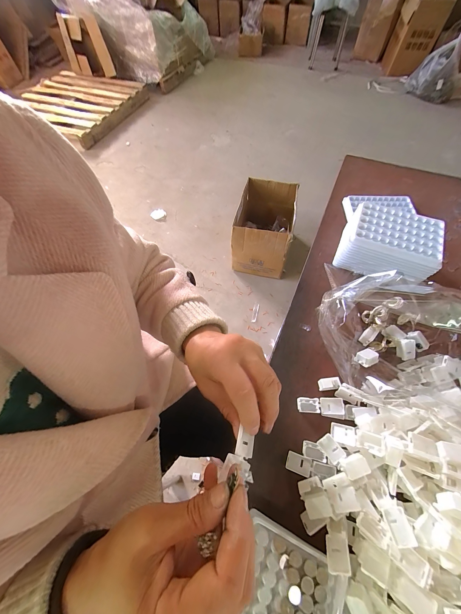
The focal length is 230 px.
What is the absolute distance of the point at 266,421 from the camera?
0.21 metres

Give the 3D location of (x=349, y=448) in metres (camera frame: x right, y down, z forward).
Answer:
(0.142, 0.169, 0.273)

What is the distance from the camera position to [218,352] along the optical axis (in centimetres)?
20.8

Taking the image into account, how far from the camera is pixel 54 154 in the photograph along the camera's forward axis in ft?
0.61

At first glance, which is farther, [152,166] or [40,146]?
[152,166]

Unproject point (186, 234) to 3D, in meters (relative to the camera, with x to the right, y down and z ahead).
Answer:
(-0.276, -0.451, 1.421)

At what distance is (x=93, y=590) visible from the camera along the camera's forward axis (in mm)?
141

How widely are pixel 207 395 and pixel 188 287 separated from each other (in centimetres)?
15.6

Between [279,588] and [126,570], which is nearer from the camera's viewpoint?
[126,570]

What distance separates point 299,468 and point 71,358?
270 mm

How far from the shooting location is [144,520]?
15.1cm

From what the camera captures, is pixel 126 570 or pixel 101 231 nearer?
pixel 126 570

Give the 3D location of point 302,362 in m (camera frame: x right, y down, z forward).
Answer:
(0.104, 0.081, 0.331)

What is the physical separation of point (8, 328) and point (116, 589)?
169mm

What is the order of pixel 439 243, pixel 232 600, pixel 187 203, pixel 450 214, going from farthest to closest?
pixel 187 203
pixel 450 214
pixel 439 243
pixel 232 600

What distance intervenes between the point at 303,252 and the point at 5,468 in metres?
1.41

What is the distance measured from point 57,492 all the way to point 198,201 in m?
1.59

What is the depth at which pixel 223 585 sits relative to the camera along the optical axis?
0.12 meters

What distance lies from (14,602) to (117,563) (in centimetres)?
9.2

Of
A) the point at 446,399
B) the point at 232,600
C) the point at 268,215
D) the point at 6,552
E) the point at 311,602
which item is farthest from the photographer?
the point at 268,215

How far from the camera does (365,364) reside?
30.4 cm

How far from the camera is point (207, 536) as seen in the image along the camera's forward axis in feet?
0.52

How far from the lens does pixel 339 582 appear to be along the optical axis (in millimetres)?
211
